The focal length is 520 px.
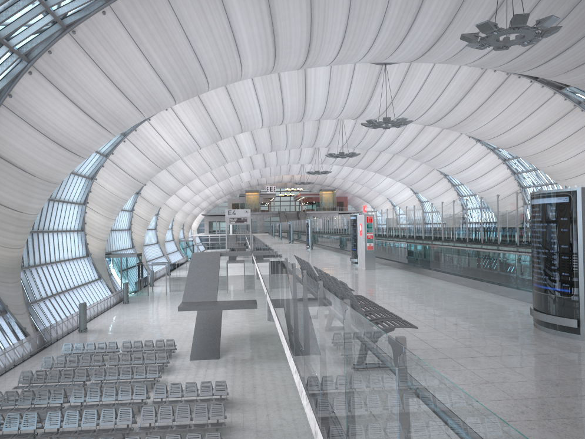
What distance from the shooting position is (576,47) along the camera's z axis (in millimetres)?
29975

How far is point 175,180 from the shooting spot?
2500 inches

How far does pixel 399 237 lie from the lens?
73.9 feet

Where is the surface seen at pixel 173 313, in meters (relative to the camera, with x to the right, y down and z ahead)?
(-9.11, 7.17, 39.95)

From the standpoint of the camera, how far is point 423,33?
29275 mm

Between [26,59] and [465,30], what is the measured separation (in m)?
22.4

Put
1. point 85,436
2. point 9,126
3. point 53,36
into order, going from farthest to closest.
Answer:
point 9,126 → point 53,36 → point 85,436

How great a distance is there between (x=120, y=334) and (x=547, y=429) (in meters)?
31.6

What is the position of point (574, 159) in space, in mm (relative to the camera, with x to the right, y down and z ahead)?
(26293, -5599, 48733)

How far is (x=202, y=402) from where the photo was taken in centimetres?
1820

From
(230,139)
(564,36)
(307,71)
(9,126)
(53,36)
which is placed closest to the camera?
(53,36)

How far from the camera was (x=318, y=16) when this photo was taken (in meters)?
26.5

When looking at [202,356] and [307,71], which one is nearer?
[202,356]

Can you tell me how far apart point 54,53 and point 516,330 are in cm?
2299

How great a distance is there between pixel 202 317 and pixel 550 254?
81.3ft

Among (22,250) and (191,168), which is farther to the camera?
(191,168)

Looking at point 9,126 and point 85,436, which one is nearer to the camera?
point 85,436

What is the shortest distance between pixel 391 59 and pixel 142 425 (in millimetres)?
26350

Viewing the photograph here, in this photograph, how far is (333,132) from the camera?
6368 centimetres

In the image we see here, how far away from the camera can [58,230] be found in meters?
38.6

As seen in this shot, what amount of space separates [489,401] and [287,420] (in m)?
14.2

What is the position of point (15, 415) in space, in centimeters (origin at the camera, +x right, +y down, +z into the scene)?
(-849, 601, 1599)

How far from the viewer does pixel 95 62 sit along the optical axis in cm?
2444
